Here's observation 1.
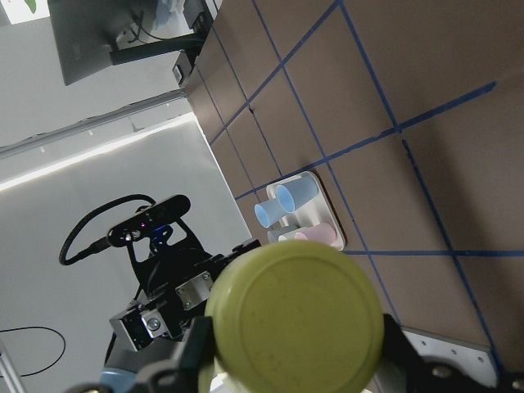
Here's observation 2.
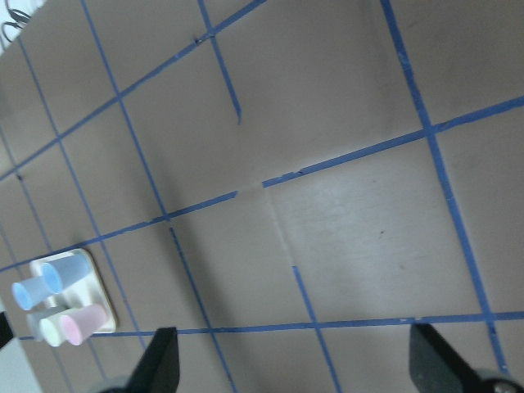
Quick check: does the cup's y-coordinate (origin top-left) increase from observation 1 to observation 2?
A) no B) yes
B

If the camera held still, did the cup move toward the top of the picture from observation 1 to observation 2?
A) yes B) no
B

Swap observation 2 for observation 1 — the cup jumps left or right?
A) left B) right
B

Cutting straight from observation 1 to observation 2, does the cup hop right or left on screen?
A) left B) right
A

